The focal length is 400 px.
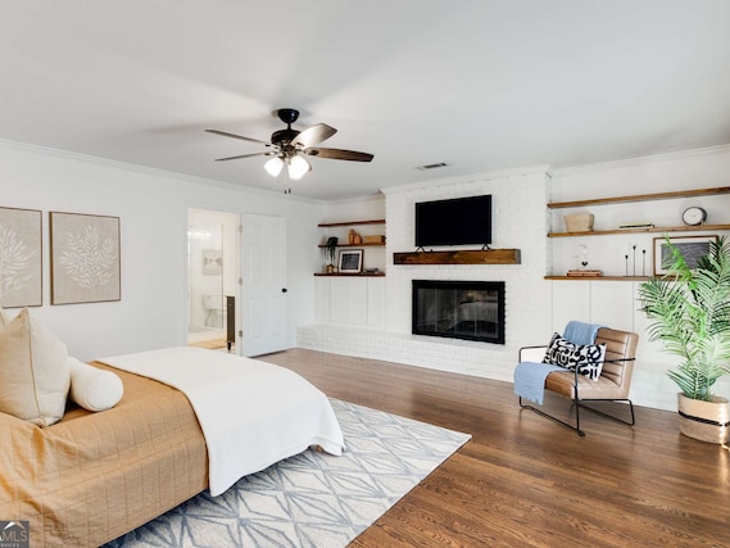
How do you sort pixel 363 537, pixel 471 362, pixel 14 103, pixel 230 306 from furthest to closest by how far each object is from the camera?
pixel 230 306 > pixel 471 362 > pixel 14 103 > pixel 363 537

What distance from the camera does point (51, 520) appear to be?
1.61 metres

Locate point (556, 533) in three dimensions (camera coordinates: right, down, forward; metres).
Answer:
(0.95, 1.29, 2.02)

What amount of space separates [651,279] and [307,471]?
3539mm

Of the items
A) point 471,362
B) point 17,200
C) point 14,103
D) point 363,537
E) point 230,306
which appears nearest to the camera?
point 363,537

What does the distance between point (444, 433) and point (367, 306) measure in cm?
326

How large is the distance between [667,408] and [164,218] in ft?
18.7

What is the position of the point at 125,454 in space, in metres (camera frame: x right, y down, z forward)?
(-1.14, 0.86, 1.89)

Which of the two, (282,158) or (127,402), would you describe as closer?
(127,402)

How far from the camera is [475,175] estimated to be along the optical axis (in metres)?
5.08

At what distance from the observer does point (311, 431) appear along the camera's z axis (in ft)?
9.03

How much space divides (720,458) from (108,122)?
5.14 m

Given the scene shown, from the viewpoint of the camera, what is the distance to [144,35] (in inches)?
79.6

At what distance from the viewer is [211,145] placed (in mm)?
3802

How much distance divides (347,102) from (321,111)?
243 mm

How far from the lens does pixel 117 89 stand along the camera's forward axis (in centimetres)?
259

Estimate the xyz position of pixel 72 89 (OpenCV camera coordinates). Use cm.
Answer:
(-191, -121, 259)

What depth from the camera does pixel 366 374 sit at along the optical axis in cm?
496

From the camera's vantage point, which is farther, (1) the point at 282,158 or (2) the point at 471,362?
(2) the point at 471,362

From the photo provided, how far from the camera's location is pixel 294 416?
2.63 meters

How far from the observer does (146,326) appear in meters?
4.66

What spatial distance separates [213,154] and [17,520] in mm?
3392
